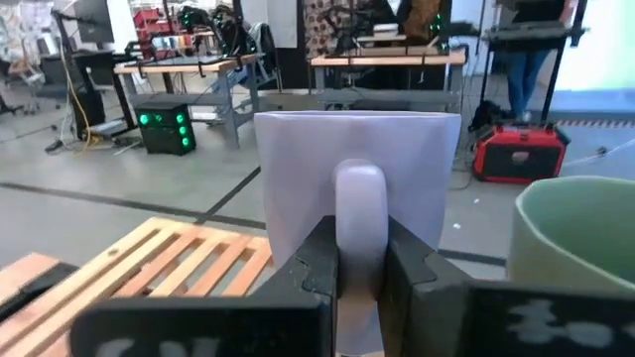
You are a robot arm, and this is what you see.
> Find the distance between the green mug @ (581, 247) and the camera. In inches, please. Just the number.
6.5
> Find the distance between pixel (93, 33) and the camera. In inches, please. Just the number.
140.1
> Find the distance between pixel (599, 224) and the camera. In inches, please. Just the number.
6.4
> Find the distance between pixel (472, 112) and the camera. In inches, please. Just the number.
123.6
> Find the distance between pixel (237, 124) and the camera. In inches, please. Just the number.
139.8
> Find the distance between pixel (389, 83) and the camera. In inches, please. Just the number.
114.7
